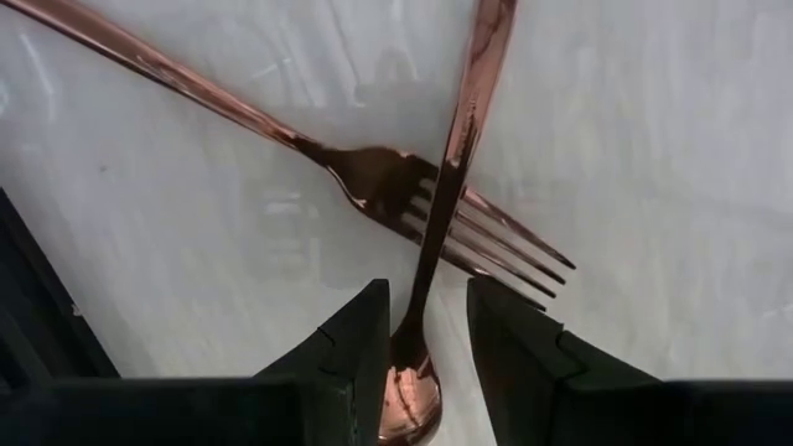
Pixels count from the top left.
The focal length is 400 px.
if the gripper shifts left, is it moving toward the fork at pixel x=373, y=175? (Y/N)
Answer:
Y
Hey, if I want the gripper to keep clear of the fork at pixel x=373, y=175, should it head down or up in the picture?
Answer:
down
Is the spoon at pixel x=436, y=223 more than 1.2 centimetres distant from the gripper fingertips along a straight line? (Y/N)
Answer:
Y
